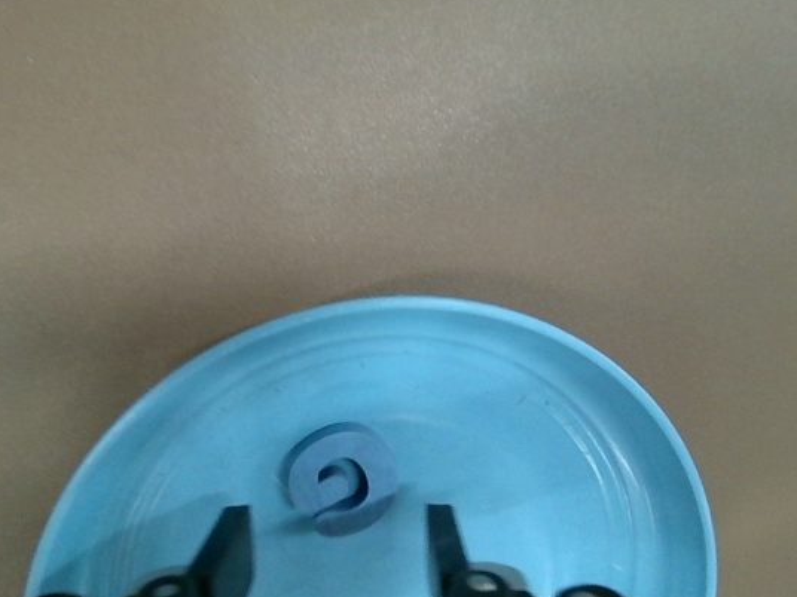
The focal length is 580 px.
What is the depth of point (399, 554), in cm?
18.1
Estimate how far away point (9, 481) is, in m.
0.164
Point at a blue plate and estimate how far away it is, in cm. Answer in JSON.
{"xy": [509, 422], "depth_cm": 17.5}
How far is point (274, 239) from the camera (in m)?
0.163
